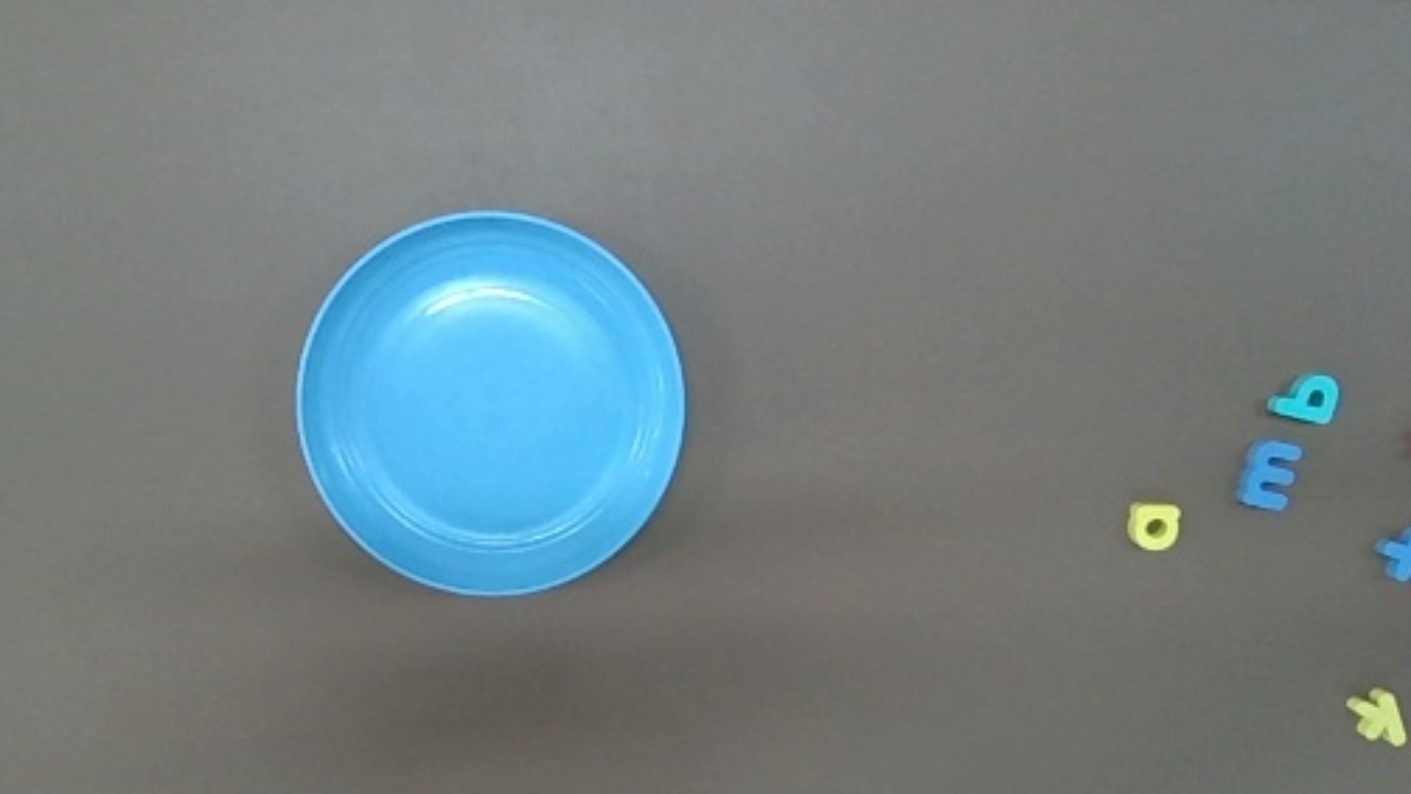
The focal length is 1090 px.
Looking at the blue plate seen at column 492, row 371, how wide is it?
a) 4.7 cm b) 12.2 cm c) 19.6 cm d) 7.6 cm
c)
